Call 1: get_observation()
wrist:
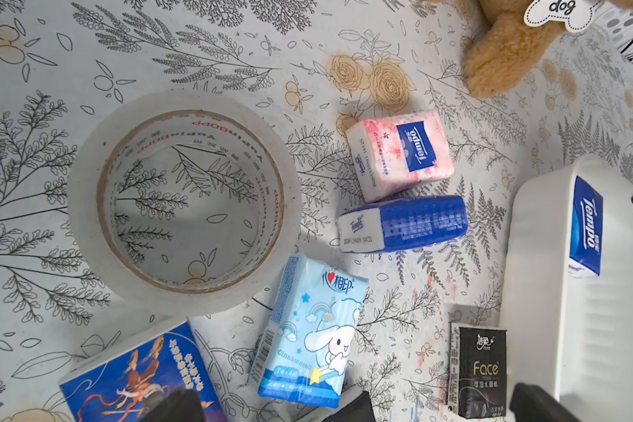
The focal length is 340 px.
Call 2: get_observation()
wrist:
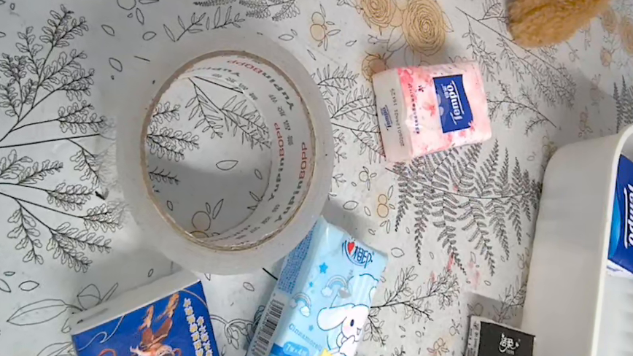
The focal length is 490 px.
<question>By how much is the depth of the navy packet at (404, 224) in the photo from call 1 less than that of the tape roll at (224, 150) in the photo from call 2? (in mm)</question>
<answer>50 millimetres</answer>
